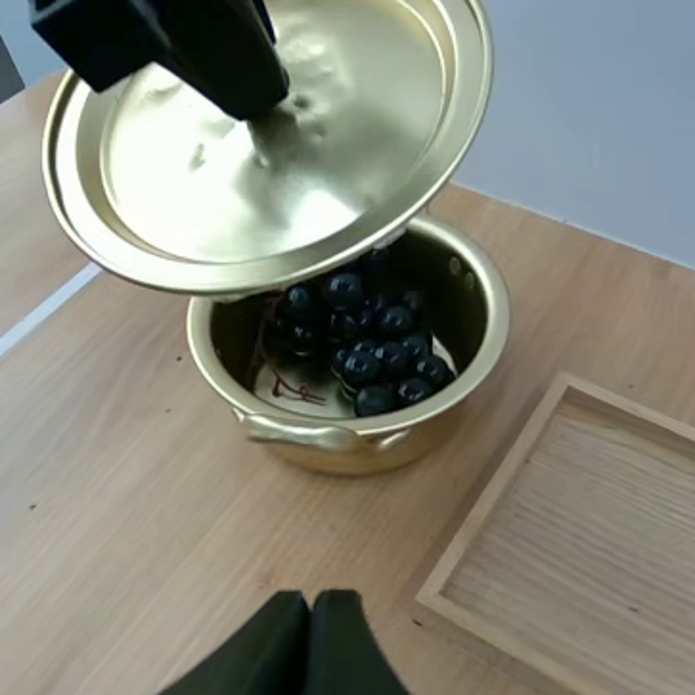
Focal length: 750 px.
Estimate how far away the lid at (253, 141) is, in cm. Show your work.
Real span: about 16.4 cm
Opposite edges: (84, 248), (476, 1)
Span in pixels = sqrt((476 - 84)^2 + (248 - 1)^2) = 463 px
Depth = focal length * real span / span in pixels = 750 * 16.4 / 463 = 26.6 cm
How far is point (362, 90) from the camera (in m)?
0.27
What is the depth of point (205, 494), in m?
0.40
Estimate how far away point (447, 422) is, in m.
0.40
